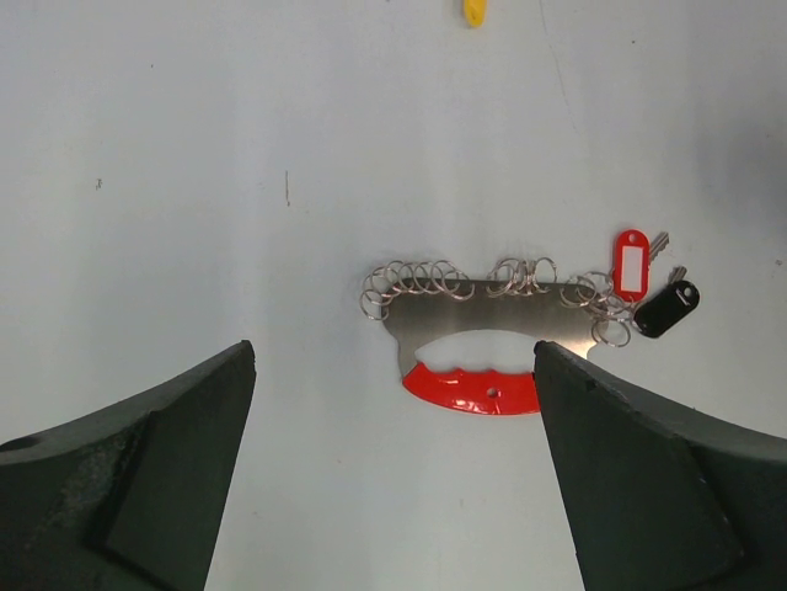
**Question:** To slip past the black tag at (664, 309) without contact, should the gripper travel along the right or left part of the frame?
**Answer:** Left.

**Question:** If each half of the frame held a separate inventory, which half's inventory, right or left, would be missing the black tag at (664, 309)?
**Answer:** Left.

